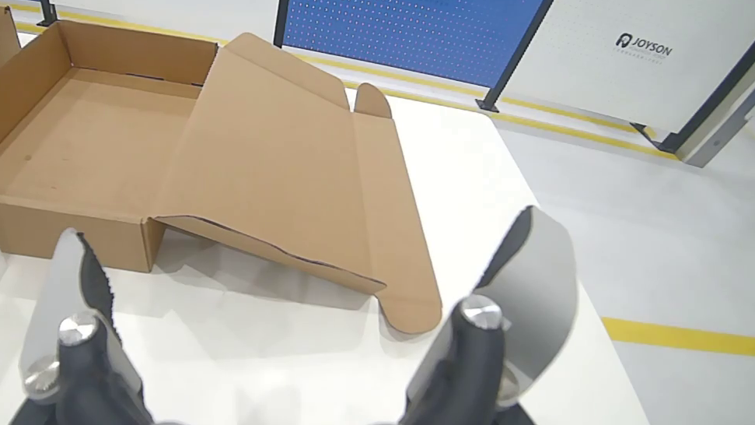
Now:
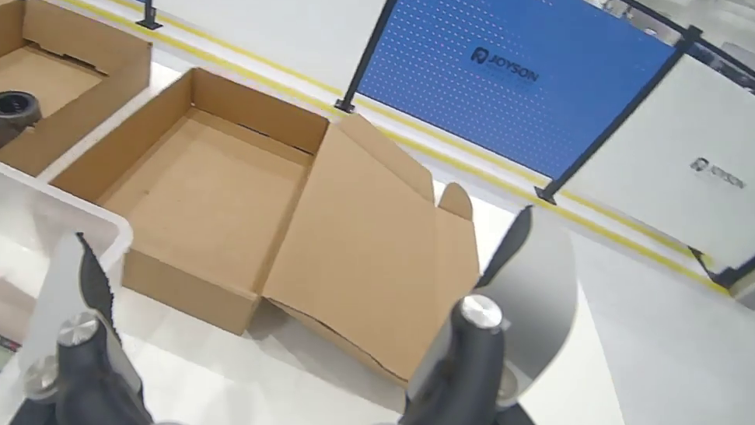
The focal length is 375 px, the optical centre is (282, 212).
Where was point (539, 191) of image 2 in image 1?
[480, 102]
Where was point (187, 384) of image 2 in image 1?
hidden
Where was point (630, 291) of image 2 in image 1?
[582, 175]
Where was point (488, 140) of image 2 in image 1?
[422, 64]
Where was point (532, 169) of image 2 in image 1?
[468, 82]
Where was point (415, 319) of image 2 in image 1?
[338, 215]
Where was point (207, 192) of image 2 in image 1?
[98, 144]
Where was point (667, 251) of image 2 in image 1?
[611, 131]
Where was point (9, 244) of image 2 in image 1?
out of view
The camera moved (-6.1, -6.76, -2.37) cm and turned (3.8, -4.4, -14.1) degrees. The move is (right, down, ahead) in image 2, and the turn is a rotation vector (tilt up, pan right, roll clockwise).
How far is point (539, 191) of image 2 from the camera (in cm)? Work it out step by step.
Match in image 1: (480, 102)
Lens distortion: small
Corrected for the turn = (480, 102) rotated by (-3.8, 4.4, 14.1) degrees = (534, 180)
Disparity in y = 180 - 191 = -11 px
Pixels from centre = 180 - 212 = -32 px
Depth = (focal length × move down - pixels from centre × move ahead) / disparity = (375 × (-6.76) - (-32) × (-2.37)) / (-11) = (-2535 - 75.84) / (-11) = -2610.84 / (-11) = 237.3 cm
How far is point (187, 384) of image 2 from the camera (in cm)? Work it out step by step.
Match in image 1: hidden, so can't triangulate
Depth by eye ≈ 30.2 cm
